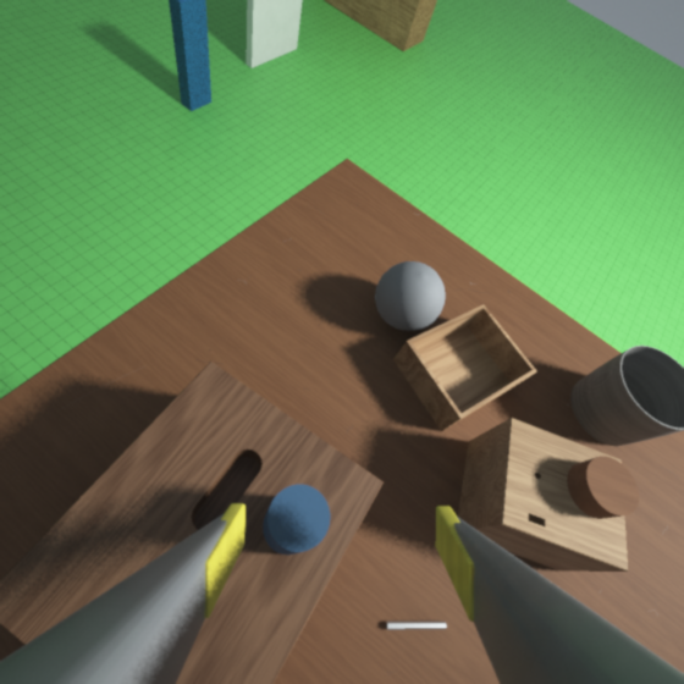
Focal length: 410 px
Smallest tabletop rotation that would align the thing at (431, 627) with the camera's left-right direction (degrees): 1
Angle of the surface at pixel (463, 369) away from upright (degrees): 90
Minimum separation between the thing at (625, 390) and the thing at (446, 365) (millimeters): 52
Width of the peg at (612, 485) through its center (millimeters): 34
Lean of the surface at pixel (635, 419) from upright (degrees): 1
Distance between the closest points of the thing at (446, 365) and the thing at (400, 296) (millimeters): 6
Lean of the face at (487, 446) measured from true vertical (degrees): 0
